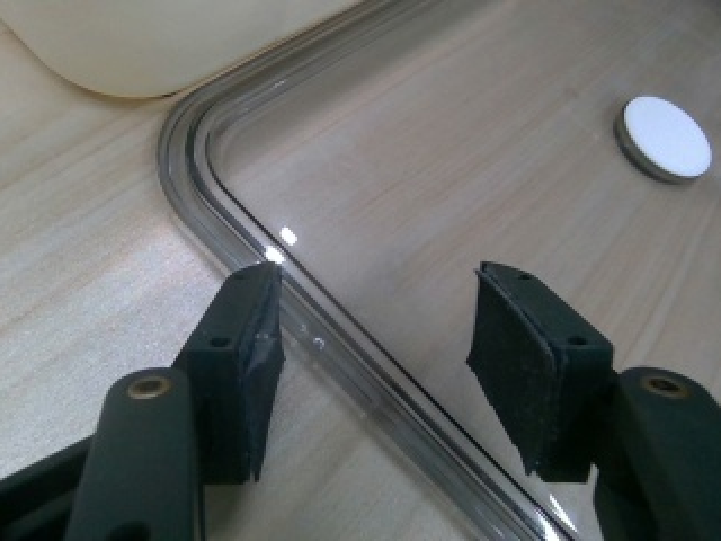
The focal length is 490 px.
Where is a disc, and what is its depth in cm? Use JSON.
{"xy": [663, 138], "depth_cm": 17.3}
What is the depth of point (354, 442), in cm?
10.7
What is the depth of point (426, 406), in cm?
11.5
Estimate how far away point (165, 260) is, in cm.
11.4
